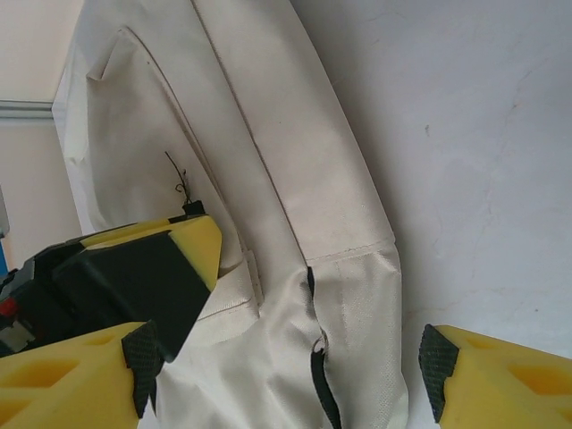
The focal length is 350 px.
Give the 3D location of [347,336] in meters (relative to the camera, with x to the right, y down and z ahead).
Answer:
(0.035, 0.067, 0.190)

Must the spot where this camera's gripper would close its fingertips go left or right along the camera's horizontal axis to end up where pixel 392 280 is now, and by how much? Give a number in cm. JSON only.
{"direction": "right", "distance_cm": 5.4}

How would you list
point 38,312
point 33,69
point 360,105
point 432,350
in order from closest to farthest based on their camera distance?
point 432,350 < point 38,312 < point 360,105 < point 33,69

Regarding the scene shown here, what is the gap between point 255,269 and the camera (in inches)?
8.42

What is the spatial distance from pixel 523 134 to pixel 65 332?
200mm

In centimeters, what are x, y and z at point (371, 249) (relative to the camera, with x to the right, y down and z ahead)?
(4.5, 1.9, 18.0)

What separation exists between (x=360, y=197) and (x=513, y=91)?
7.9 cm

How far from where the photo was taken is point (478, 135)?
0.16m

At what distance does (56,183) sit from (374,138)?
31.21 inches

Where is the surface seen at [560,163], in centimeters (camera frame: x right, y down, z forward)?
(11.0, -2.0, 13.8)

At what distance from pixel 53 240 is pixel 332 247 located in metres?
0.76

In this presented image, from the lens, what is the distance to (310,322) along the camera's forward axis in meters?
0.20

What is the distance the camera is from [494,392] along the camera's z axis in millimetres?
63

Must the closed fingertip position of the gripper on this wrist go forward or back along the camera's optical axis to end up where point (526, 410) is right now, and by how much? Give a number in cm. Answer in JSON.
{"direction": "back", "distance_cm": 3.9}

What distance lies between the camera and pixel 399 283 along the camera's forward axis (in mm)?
178

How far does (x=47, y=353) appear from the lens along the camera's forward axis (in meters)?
0.07

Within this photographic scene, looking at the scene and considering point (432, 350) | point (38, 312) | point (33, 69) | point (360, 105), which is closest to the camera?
point (432, 350)

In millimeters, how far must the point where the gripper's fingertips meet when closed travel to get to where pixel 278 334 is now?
127

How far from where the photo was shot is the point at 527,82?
14.1 centimetres

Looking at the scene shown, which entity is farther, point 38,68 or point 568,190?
point 38,68

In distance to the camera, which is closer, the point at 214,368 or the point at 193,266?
the point at 193,266

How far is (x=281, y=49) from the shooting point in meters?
0.18

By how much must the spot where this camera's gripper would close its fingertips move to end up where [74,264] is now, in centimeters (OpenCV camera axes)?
(-8.3, -1.4, 4.2)

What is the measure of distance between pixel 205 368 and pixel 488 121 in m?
0.24

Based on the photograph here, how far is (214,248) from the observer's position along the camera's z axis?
181mm

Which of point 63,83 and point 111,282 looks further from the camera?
point 63,83

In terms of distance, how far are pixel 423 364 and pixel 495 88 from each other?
0.12 meters
